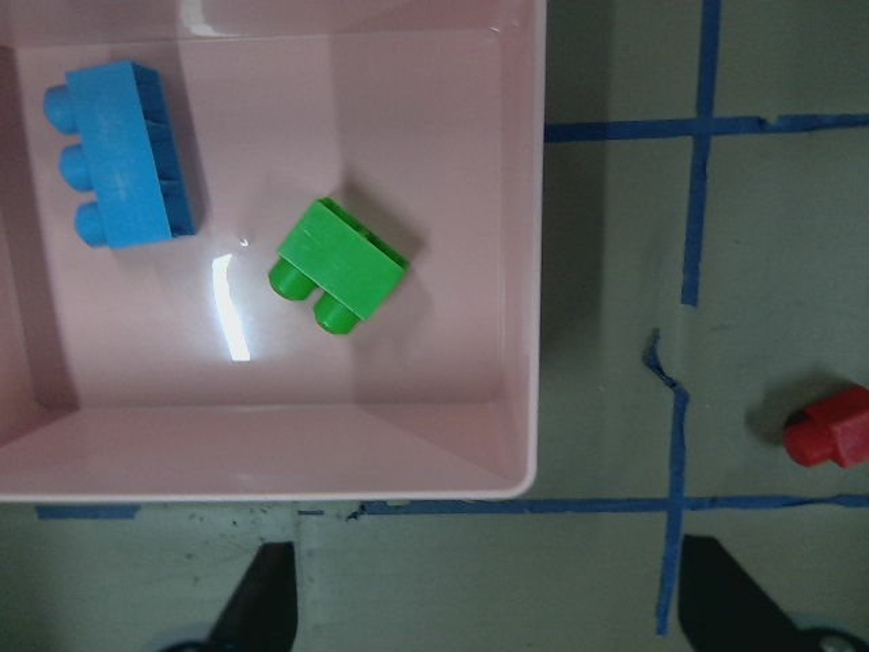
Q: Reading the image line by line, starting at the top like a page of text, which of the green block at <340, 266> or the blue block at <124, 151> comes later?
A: The green block.
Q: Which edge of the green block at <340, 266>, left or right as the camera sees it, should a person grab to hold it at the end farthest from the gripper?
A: Left.
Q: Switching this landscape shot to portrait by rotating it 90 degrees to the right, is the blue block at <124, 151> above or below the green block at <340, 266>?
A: Above.
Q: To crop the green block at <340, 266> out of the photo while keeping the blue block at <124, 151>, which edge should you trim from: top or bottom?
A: Bottom.
